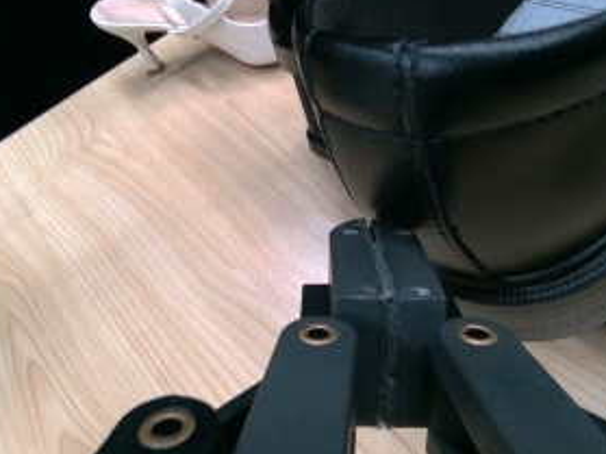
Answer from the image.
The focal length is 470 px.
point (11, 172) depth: 16.9 inches
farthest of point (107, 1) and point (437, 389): Point (107, 1)
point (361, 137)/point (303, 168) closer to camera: Point (361, 137)
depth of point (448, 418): 2.9 inches
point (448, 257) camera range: 4.4 inches
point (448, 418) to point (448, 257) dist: 1.8 inches
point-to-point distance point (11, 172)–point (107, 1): 6.8 inches
